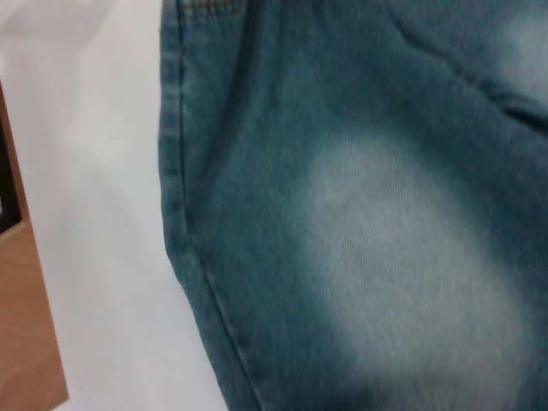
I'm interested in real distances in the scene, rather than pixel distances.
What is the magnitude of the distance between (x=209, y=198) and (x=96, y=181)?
3.83 inches

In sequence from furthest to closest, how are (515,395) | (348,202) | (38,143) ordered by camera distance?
1. (38,143)
2. (348,202)
3. (515,395)

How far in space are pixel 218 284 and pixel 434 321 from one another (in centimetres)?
12.6

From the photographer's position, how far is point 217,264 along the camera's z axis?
32.0 cm

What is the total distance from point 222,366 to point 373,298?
93 mm

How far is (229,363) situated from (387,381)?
87mm

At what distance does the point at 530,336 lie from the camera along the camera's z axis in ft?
0.832

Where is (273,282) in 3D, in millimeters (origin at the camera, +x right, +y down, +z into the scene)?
(-4, 44, 305)

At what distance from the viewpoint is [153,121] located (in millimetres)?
381

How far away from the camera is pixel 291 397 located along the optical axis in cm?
27.4

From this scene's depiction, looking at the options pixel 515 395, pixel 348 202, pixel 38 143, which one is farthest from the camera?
pixel 38 143

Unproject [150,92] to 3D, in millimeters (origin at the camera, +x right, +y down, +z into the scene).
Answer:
(-98, -87, 393)

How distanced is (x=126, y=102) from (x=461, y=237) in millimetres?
261

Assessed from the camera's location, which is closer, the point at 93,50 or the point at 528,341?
the point at 528,341

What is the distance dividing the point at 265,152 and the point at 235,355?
128mm

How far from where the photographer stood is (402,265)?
0.939 ft

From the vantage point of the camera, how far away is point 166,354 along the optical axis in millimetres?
307

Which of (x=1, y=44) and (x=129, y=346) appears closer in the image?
(x=129, y=346)

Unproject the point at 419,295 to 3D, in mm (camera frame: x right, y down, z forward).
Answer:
(74, 47, 277)

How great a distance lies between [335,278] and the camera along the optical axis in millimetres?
294

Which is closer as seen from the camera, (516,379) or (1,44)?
(516,379)

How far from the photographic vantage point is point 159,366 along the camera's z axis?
304 millimetres

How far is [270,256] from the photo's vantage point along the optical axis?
1.025ft
